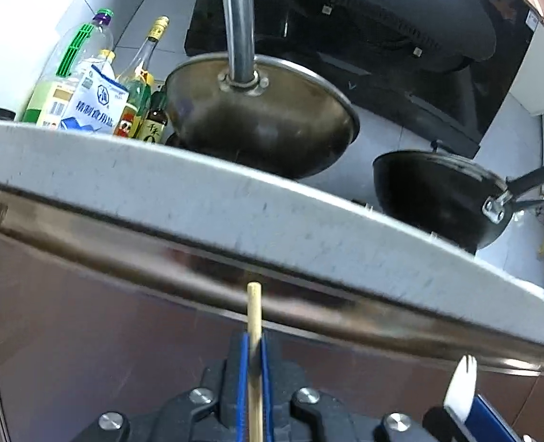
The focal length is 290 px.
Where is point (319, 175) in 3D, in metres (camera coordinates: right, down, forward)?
(0.122, -0.120, 0.753)

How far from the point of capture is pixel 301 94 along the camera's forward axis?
0.345m

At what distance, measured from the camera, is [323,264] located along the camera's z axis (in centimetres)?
15.9

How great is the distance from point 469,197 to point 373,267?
36.5 cm

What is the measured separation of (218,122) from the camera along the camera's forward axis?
0.381m

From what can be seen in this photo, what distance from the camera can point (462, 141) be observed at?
2.387 feet

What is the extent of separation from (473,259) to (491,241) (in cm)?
38.3

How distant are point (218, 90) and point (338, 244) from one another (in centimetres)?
27.4

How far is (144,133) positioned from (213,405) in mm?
642

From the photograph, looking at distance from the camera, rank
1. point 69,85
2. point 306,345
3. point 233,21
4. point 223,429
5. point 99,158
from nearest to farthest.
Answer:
point 223,429 → point 99,158 → point 306,345 → point 233,21 → point 69,85

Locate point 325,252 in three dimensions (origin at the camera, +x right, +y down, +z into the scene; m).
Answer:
(0.029, 0.017, 0.159)

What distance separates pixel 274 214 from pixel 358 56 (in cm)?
70.1

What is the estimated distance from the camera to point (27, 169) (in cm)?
14.0

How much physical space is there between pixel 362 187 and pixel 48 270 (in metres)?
0.739

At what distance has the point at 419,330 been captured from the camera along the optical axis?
0.174m

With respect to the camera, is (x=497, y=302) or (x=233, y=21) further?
(x=233, y=21)

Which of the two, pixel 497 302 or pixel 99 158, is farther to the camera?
pixel 497 302

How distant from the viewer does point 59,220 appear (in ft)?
0.490

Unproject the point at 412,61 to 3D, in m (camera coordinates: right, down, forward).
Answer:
(0.371, -0.431, 0.630)

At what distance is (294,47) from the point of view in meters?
0.670

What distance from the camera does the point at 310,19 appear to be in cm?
60.5

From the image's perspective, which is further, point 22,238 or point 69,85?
point 69,85

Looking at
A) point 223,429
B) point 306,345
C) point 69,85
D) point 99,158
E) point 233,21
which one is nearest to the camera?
point 223,429
